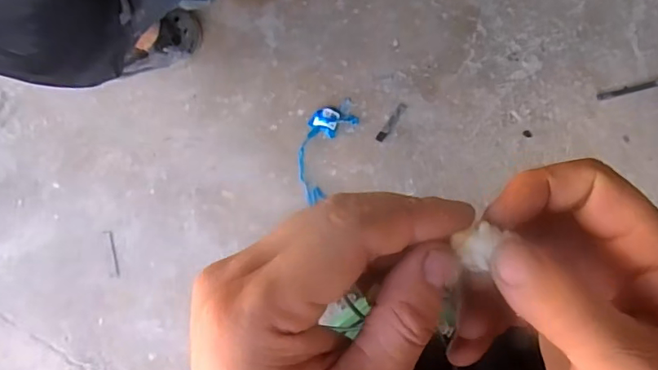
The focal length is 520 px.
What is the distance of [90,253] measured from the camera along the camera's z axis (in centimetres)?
143.4

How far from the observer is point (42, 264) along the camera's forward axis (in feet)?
4.761

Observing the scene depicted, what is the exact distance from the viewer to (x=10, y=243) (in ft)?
4.756

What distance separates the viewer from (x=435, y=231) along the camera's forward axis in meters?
0.177

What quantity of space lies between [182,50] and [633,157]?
47.49 inches

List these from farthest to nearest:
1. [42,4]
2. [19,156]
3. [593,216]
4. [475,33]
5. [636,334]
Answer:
1. [19,156]
2. [475,33]
3. [42,4]
4. [593,216]
5. [636,334]

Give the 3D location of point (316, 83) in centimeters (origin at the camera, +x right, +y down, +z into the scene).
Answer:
(-2.2, -26.7, 138.3)

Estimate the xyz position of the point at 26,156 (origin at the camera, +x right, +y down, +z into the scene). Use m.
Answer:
(-0.760, -0.073, 1.475)

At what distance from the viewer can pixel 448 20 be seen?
135.1 cm

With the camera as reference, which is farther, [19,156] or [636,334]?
[19,156]

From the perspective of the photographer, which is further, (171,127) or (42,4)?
(171,127)

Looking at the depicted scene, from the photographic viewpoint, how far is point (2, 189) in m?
1.491

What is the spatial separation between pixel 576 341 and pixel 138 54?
4.398ft

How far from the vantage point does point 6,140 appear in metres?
1.491

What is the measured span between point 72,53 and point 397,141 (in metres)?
0.729

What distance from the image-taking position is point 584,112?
4.202 feet

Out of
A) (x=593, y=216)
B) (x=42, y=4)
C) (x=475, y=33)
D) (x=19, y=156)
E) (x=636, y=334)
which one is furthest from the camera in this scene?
(x=19, y=156)

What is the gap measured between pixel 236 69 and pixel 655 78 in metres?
1.113

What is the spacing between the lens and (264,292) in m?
0.163

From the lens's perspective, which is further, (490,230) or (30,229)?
(30,229)

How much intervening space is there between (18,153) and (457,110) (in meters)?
1.146

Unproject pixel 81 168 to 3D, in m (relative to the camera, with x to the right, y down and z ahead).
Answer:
(-0.615, -0.042, 1.437)

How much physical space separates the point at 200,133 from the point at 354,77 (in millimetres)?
423
